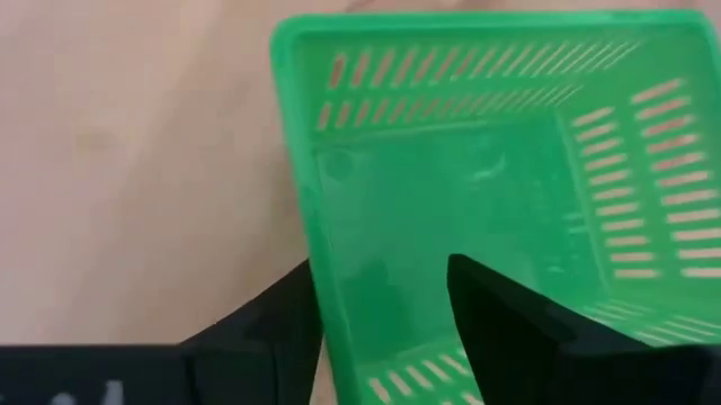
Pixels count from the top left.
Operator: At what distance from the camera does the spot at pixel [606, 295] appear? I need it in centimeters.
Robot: around 16 cm
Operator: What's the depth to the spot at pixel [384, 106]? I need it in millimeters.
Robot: around 127 mm
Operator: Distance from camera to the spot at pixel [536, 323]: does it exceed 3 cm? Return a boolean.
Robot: true
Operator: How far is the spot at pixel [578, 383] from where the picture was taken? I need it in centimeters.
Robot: around 5 cm
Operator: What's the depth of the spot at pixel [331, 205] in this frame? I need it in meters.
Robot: around 0.14 m
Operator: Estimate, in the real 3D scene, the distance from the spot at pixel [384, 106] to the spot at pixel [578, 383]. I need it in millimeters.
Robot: around 99 mm
